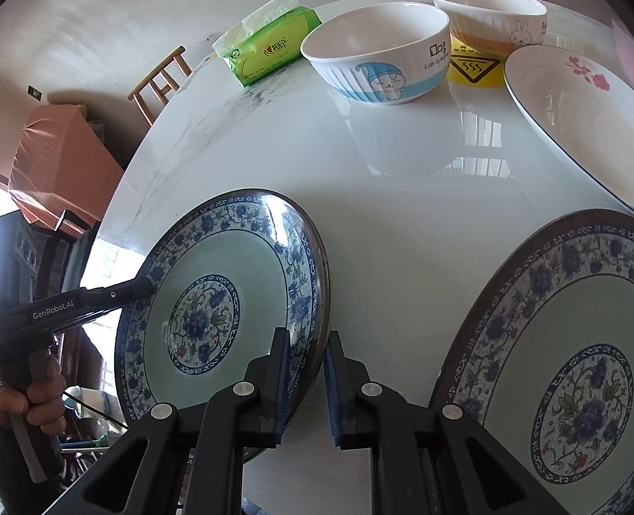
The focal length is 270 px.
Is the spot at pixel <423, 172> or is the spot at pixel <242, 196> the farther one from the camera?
the spot at pixel <242, 196>
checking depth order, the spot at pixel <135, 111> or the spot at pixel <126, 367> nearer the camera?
the spot at pixel <126, 367>
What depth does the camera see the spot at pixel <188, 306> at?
17.7 cm
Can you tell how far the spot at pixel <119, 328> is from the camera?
17.8 cm
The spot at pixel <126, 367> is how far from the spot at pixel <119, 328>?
3.5 cm
